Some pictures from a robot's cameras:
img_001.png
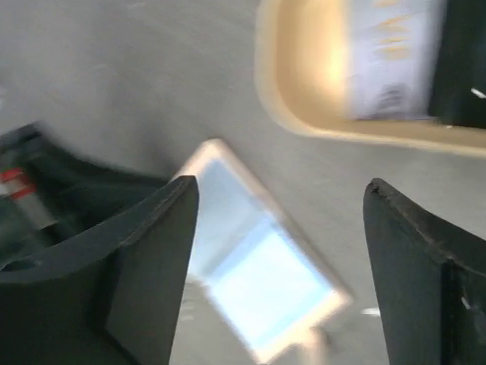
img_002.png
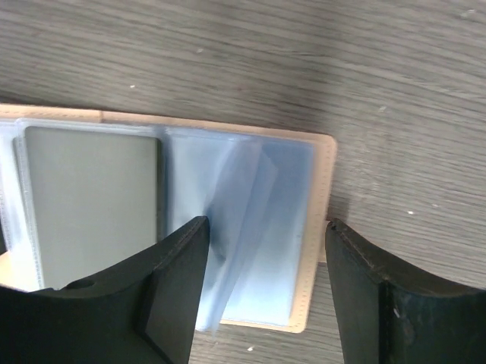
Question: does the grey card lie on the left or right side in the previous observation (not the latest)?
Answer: Right

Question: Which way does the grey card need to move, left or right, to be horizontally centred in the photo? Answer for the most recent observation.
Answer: Right

